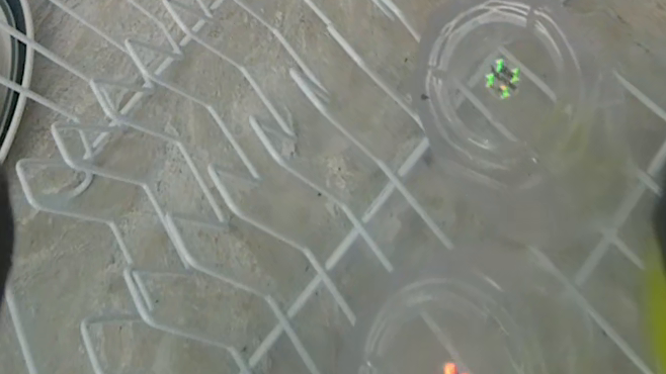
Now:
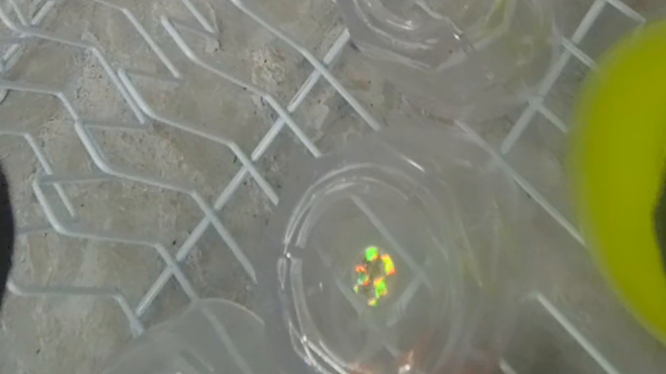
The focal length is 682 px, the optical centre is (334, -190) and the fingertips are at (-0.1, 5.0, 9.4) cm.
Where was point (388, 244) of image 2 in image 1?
[462, 369]
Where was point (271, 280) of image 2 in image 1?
out of view
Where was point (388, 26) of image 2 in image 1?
[466, 144]
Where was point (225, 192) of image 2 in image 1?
[298, 300]
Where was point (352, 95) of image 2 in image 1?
[426, 211]
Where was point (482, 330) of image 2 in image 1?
out of view
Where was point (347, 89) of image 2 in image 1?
[421, 205]
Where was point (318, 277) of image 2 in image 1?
out of view
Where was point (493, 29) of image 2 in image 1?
[569, 155]
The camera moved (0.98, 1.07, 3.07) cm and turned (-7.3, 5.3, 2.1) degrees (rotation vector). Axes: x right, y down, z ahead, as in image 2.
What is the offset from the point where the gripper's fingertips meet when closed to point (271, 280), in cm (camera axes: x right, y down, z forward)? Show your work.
In image 1: out of view, so can't triangulate
Estimated depth ~ 20.4 cm
Right of the camera ~ -1.8 cm
Down from the camera ~ 13.2 cm
Offset = (right, down, depth) - fingertips = (-1.8, 13.2, 20.4) - (-0.1, 5.0, 9.4) = (-1.7, 8.2, 11.0) cm
If I closed now, would that point be between the fingertips? no
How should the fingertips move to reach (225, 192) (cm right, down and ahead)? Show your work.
In image 1: (298, 300)
Lens distortion: small
Corrected for the turn = (298, 300) rotated by (7.3, -5.3, -2.1) degrees = (255, 184)
Disparity in x = 255 - 225 = 30 px
Pixels from centre = 255 - 334 = -79 px
Depth = (focal length * move right - pixels from centre * move ahead) / disparity = (682 * 0.98 - (-79) * 3.07) / 30 = (668.36 - (-242.53)) / 30 = 910.89 / 30 = 30.4 cm
Right of the camera ~ -4.8 cm
Down from the camera ~ 16.0 cm
Offset = (right, down, depth) - fingertips = (-4.8, 16.0, 30.4) - (-0.1, 5.0, 9.4) = (-4.7, 11.0, 21.0) cm
If I closed now, would that point be between the fingertips? no
